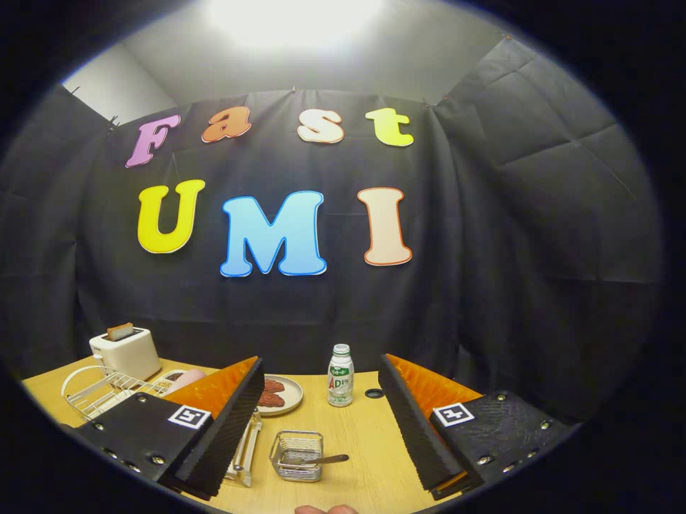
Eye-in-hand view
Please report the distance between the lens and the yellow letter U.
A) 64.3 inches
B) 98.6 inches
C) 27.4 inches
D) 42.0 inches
C)
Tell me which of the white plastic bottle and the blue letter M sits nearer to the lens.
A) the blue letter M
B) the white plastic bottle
B)
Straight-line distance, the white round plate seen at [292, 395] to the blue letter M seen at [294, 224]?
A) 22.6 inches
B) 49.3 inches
A)
